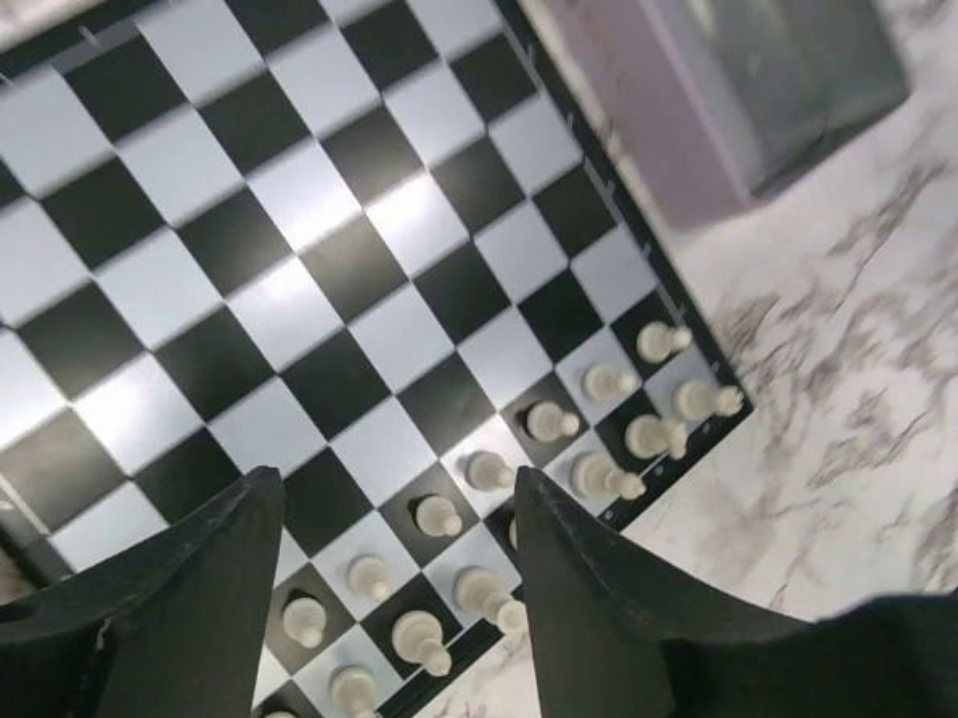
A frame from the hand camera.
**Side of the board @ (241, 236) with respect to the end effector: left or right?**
Left

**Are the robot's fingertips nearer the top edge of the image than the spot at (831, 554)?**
Yes

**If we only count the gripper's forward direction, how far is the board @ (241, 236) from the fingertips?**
12.5 cm

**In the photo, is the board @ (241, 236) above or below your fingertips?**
Above

